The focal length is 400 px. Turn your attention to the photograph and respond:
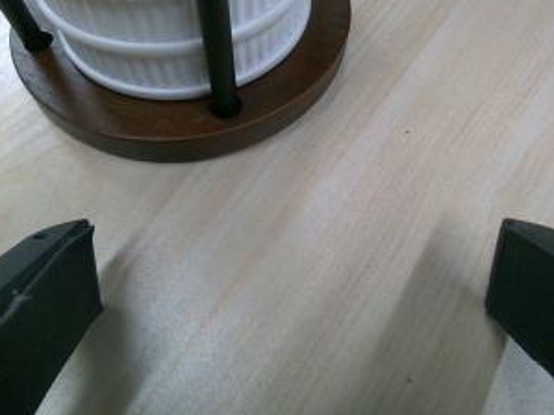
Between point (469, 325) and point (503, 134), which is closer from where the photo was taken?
point (469, 325)

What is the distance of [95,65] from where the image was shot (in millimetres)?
106

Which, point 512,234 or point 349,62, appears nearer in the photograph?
point 512,234

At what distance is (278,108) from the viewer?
0.112m

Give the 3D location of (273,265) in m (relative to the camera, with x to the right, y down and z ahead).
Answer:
(-0.001, 0.015, 0.105)

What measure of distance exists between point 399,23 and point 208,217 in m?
0.101

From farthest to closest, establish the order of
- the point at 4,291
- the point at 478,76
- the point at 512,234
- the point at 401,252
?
the point at 478,76
the point at 401,252
the point at 512,234
the point at 4,291

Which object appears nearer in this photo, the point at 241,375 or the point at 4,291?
the point at 4,291

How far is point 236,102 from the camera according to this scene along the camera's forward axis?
0.351 ft

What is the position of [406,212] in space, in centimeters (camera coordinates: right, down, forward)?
(3.6, 0.1, 11.3)

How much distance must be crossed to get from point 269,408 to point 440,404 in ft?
0.126

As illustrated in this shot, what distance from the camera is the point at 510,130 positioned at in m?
0.128

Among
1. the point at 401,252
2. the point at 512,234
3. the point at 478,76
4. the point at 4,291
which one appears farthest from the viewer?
the point at 478,76

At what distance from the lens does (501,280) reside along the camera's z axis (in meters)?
0.085

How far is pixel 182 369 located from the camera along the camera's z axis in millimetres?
92

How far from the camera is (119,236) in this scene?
10.6 centimetres

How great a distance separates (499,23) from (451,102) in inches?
1.79

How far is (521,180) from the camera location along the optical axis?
0.393 feet

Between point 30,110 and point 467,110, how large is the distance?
0.138 m

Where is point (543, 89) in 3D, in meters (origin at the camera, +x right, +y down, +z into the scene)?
(0.087, -0.038, 0.136)

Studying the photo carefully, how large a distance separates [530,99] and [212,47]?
10.6 centimetres

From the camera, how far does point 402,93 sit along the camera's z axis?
13.3 cm

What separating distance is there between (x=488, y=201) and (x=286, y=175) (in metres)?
0.057
